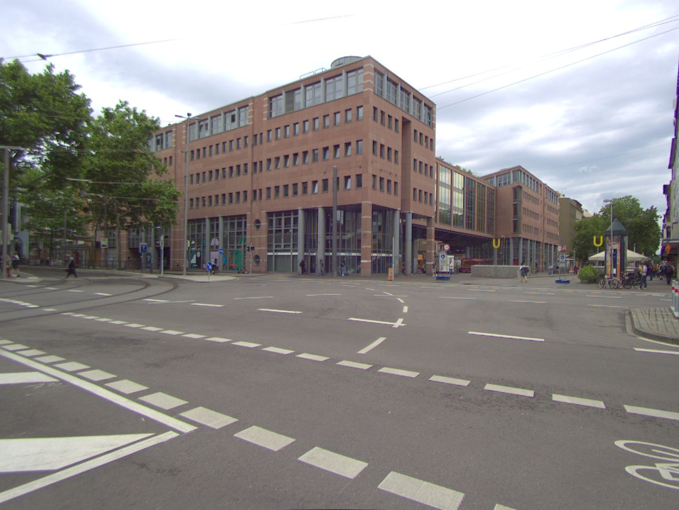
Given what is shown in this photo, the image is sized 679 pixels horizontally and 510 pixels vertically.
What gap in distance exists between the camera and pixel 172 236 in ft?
196

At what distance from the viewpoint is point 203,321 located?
8.98m

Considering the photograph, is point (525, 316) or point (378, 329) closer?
point (378, 329)

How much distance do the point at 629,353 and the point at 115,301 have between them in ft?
43.5

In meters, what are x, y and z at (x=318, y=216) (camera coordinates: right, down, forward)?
(-2.16, -3.79, 43.00)

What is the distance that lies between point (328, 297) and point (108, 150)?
38.9 metres

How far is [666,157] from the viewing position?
68.7m

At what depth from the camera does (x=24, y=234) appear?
6506 centimetres

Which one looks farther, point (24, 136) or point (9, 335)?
point (24, 136)

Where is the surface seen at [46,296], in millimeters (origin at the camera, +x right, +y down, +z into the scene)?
(-9982, 1341, 14179)

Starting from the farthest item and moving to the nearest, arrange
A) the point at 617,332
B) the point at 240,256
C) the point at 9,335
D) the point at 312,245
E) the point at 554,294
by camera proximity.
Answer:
1. the point at 240,256
2. the point at 312,245
3. the point at 554,294
4. the point at 617,332
5. the point at 9,335

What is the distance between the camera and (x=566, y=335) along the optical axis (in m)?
8.70

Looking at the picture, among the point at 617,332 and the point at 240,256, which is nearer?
the point at 617,332

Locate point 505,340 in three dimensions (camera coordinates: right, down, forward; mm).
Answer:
(3138, 1542, 7901)

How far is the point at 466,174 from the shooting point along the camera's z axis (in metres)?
75.8

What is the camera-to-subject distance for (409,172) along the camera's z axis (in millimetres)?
46395

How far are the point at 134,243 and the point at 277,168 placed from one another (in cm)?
3622

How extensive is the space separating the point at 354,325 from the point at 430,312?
3.58m

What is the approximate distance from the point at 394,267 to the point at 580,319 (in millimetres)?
32837

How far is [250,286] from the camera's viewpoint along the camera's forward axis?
19911mm

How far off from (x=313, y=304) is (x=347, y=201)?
29.8 meters

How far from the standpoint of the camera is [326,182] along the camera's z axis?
42319mm

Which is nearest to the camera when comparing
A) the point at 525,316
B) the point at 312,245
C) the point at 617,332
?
the point at 617,332
